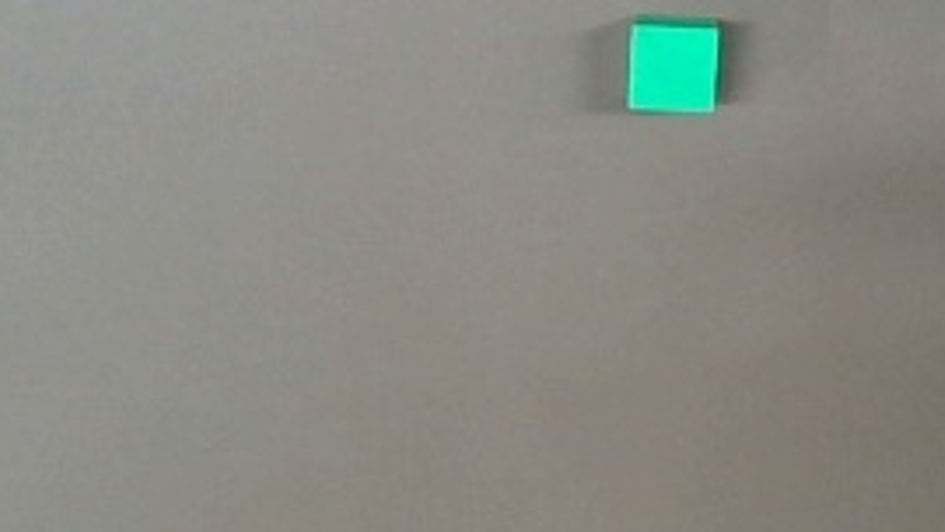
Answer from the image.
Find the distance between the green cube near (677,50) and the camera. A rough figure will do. It's roughly 58 centimeters from the lens.
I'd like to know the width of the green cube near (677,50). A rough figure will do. Approximately 4 centimeters.
